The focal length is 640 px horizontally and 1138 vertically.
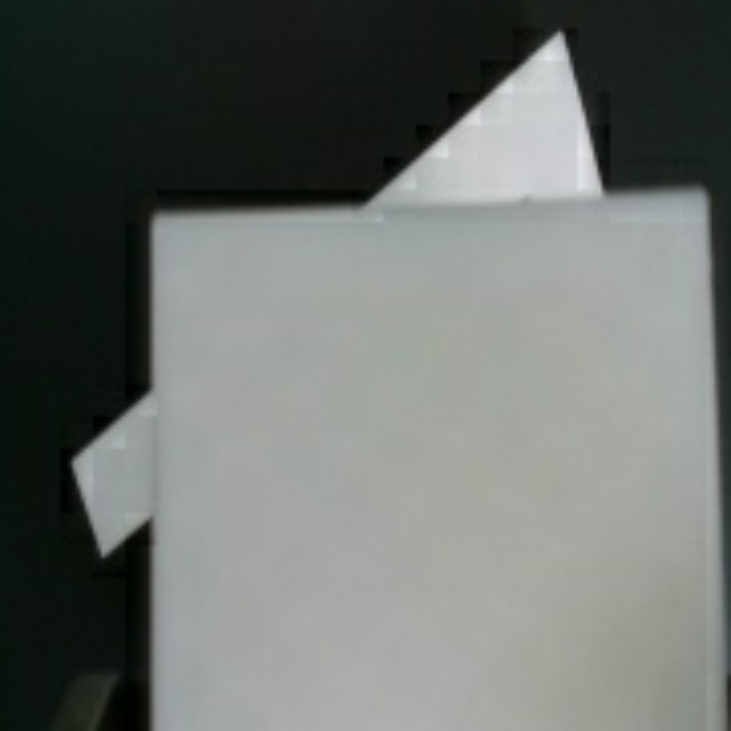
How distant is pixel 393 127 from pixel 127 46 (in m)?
0.09

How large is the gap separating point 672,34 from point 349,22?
0.362 feet

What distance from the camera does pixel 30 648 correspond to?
24.5cm

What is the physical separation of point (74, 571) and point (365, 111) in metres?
0.14

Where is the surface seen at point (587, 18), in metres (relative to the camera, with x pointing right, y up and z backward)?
(0.076, 0.067, -0.216)

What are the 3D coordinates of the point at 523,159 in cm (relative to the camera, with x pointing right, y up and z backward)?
(4.8, 3.5, -19.3)

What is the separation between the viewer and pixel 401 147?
223mm

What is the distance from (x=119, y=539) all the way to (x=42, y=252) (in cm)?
6.9

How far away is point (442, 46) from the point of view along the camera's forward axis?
219mm

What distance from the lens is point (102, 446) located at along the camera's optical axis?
0.21 meters

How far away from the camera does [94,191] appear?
0.23 m

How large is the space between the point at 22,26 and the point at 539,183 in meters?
0.18

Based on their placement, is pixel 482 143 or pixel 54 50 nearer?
pixel 482 143

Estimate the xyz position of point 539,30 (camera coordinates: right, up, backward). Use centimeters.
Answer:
(5.9, 6.5, -21.7)

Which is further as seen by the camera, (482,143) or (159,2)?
(159,2)

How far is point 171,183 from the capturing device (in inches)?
8.99

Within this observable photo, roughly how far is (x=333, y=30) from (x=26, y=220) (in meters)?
0.12

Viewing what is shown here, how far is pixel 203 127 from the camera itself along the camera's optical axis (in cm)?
22.6

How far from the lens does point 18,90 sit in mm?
229

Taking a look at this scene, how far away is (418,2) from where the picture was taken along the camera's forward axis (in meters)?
0.22
